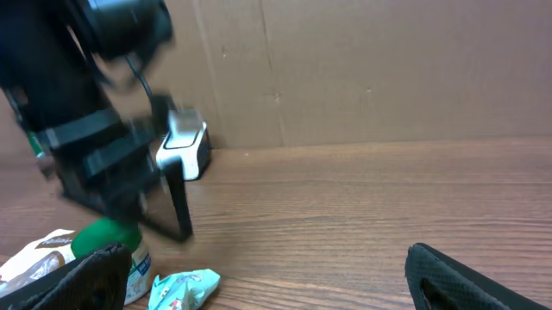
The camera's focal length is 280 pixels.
Operator: Suppose the jar gets bumped rightward in the photo. Does that move it toward the centre?
Robot: yes
Operator: If this photo were flipped top-to-bottom, on which side would the packet at (184,288) appear, right or left?
Robot: left
Operator: Sliding a ruler held flat across the picture from its bottom edge upward, which of the packet at (184,288) or the jar does the ruler reach first?
Robot: the packet
